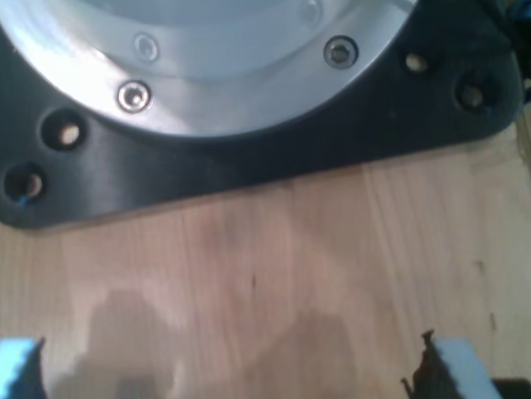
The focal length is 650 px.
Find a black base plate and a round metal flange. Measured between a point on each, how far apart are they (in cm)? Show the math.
Black base plate: pixel (398, 112), depth: about 17.1 cm
Round metal flange: pixel (261, 94), depth: about 15.0 cm
Offset across the image: about 3.7 cm
Depth offset = 17.1 - 15.0 = 2.1 cm
Straight-line distance = sqrt(offset across the image^2 + depth offset^2) = sqrt(3.7^2 + 2.1^2) = 4.3 cm
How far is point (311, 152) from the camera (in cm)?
16.9
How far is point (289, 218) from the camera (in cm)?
17.4
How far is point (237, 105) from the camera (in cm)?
15.6
